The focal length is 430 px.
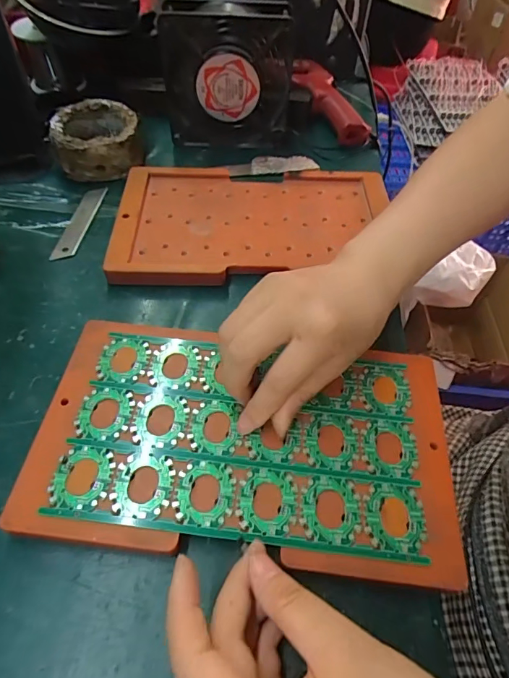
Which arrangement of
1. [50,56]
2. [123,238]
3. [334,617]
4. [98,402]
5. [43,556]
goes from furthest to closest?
[50,56], [123,238], [98,402], [43,556], [334,617]

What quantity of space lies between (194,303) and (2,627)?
226 millimetres

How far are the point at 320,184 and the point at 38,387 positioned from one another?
299mm

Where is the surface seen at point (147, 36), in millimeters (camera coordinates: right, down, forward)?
(-111, -313, 450)

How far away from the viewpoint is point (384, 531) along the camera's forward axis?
0.228m

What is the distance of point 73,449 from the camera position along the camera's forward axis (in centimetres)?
24.9

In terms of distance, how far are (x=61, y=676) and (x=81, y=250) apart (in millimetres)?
286

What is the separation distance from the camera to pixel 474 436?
0.389 m

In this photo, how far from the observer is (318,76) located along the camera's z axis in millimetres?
507

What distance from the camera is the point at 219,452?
0.251 m

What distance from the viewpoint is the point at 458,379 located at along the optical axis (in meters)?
0.847

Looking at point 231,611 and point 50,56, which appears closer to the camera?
point 231,611

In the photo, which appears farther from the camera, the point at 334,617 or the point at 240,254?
the point at 240,254

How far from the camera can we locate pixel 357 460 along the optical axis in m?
0.251

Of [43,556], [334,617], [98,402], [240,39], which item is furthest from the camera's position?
[240,39]

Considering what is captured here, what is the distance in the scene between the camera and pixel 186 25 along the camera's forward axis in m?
0.373

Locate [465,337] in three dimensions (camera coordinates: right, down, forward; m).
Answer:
(0.533, -0.003, 1.098)

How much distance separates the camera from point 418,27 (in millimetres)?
1186

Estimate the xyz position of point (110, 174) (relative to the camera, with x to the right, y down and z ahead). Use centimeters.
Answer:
(-13.7, -15.7, 41.5)

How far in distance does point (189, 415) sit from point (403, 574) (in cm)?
14.3

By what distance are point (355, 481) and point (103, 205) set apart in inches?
12.65

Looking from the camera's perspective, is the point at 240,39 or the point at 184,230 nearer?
the point at 184,230

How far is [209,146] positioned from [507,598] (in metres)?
0.456
